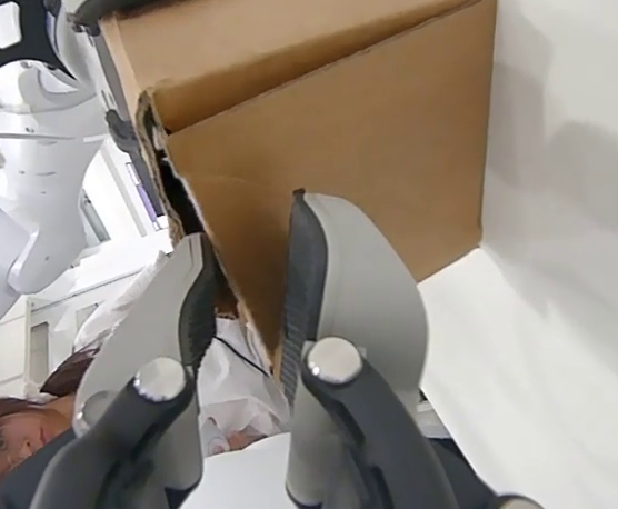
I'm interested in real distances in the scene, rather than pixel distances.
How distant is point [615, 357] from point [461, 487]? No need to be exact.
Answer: 6 cm
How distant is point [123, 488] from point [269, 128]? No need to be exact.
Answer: 7 cm
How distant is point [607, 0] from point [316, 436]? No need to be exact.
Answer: 8 cm
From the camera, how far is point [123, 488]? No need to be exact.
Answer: 7 cm
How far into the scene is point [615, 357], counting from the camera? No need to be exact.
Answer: 12 cm
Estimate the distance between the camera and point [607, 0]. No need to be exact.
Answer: 8 cm
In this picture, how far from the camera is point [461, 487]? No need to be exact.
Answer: 8 cm
